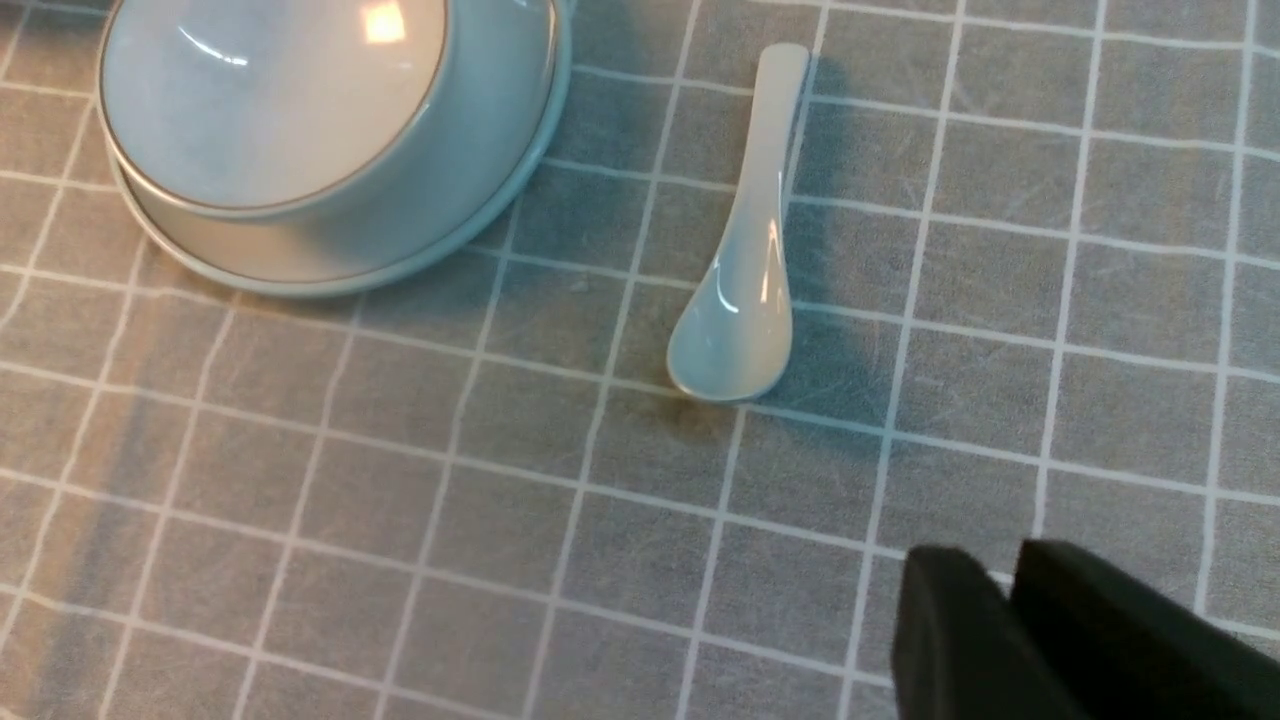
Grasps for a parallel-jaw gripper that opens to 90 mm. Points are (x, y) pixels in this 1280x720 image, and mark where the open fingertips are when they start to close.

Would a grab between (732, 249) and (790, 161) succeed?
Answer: No

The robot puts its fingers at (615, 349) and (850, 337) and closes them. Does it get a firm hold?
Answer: Yes

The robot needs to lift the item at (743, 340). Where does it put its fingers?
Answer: [[707, 197], [816, 213]]

